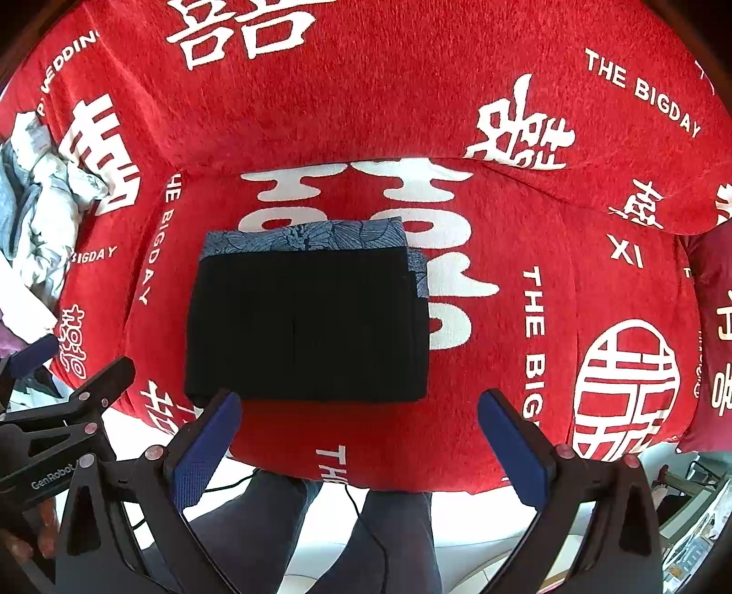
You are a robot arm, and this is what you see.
sensor-to-spot at pixel [548, 474] distance (cm): 6.2
farther from camera (the blue garment at pixel [307, 236] vs the spot at pixel [460, 530]): spot at pixel [460, 530]
more distant of the spot at pixel [132, 203] / the spot at pixel [576, 175]: spot at pixel [132, 203]
the spot at pixel [488, 311] distance to camera (cm): 34.2
